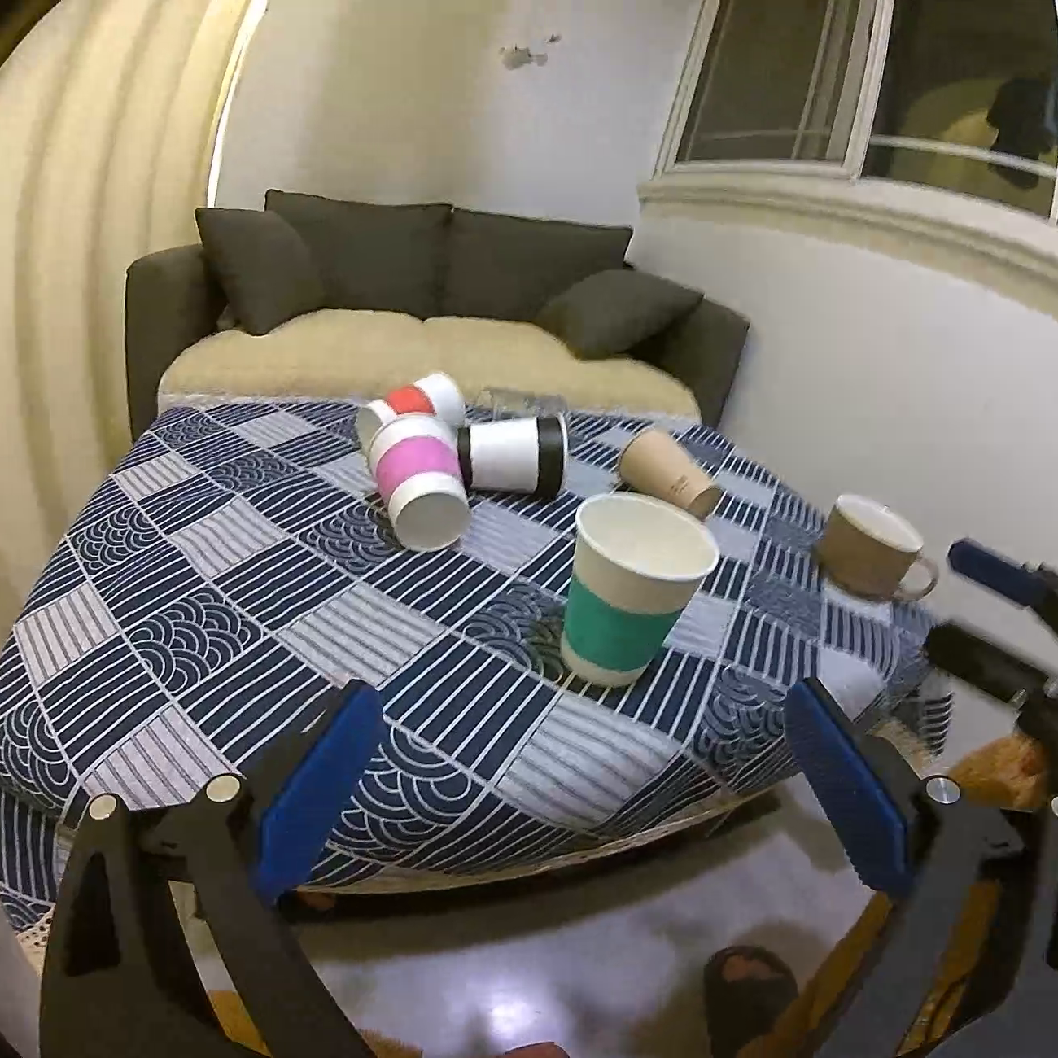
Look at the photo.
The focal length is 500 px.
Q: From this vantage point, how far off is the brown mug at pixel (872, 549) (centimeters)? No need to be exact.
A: around 40 cm
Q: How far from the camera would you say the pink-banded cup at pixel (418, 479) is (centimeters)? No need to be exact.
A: around 32 cm
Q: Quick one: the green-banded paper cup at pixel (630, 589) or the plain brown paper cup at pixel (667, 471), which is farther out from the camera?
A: the plain brown paper cup
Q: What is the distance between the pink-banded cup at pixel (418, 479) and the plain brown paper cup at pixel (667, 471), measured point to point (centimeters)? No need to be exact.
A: around 23 cm
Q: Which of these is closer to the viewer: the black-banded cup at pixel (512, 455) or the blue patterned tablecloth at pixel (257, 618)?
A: the blue patterned tablecloth
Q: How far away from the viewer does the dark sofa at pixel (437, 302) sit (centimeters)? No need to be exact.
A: around 125 cm
